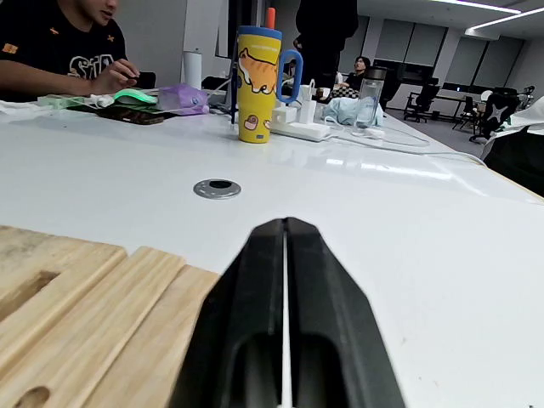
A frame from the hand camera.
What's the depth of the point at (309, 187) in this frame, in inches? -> 14.3 in
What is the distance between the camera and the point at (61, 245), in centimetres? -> 16.2 cm
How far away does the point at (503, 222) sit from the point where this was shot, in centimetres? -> 32.9 cm
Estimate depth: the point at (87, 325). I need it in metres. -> 0.116 m
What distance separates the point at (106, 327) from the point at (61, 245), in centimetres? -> 8.1 cm
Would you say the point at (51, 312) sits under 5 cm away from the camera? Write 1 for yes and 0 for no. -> 0
